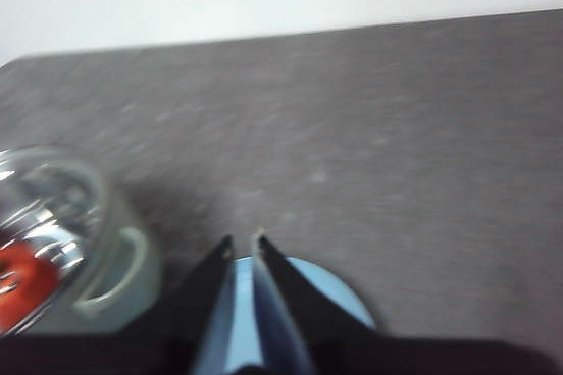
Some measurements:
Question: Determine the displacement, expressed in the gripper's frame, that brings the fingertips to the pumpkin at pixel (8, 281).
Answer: 19.9 centimetres left; 16.6 centimetres down; 21.2 centimetres forward

